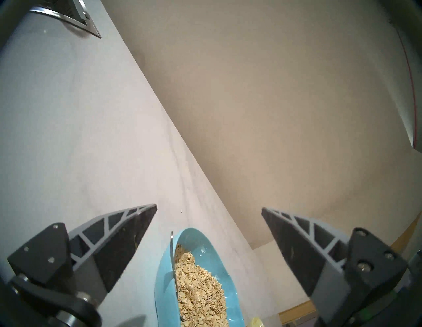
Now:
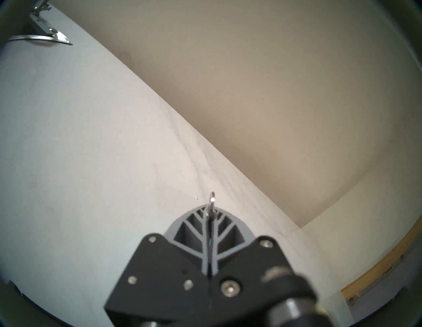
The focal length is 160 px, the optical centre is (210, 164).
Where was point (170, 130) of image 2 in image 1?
[168, 143]
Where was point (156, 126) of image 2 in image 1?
[158, 139]
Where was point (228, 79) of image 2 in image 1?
[225, 107]
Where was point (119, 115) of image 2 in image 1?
[134, 126]
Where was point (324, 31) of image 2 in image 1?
[319, 89]
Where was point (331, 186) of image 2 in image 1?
hidden
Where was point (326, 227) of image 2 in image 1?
[275, 253]
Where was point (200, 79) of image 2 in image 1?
[201, 99]
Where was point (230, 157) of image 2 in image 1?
[207, 173]
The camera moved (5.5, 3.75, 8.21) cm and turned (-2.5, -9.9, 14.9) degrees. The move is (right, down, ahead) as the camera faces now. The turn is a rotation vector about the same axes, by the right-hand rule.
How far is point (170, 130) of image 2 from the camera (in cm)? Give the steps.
Same point in image 1: (168, 143)
Lens distortion: small
Corrected for the turn = (168, 143) rotated by (2.5, 9.9, -14.9) degrees = (191, 144)
Shift in x = 191 − 170 = 21 px
Pixels from centre = 191 − 210 = -19 px
Depth = (focal length × move right − pixels from centre × move ahead) / shift = (160 × 5.5 − (-19) × 8.21) / 21 = (880 − (-155.99)) / 21 = 1035.99 / 21 = 49.3 cm
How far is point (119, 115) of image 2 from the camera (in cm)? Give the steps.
Same point in image 1: (134, 126)
Lens distortion: too large to triangulate
Estimated depth ≈ 32.5 cm
